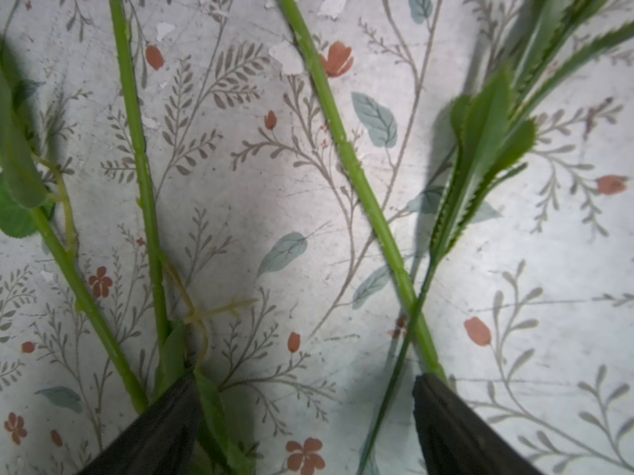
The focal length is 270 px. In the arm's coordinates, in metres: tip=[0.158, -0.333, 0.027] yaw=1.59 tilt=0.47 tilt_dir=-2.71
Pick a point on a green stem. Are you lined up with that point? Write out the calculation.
Green stem: at (62, 258)
Going straight down, the gripper lands at: (312, 363)
Gap right in the image: about -0.117 m
Gap up in the image: about 0.040 m
Image right, in the arm's axes = (cos(yaw), sin(yaw)) = (cos(1.59), sin(1.59)) = (-0.019, 1.000)
Image up, in the arm's axes = (-sin(yaw), cos(yaw)) = (-1.000, -0.019)
Move = gap right * image right + gap up * image up = -0.117 * (-0.019, 1.000) + 0.040 * (-1.000, -0.019) = (-0.038, -0.118) m
Goal = tip + move = (0.158, -0.333) + (-0.038, -0.118) = (0.120, -0.451) m
Length of the move = sqrt((-0.038)^2 + (-0.118)^2) = 0.124 m
Lined up (within 0.02 m)? 0.124 >= 0.02, so no
